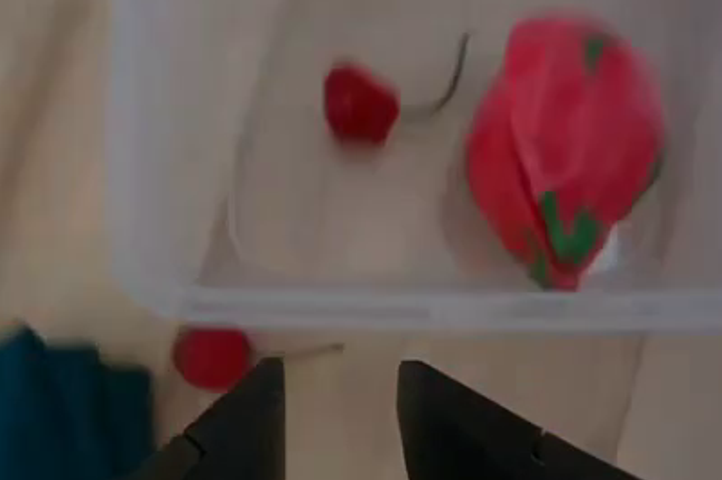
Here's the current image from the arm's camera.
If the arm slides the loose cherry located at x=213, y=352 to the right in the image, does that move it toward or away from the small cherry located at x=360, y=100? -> Toward.
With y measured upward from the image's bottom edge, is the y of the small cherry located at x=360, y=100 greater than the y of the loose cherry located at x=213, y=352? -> Yes.
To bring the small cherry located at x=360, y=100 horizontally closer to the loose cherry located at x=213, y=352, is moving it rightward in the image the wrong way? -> Yes.
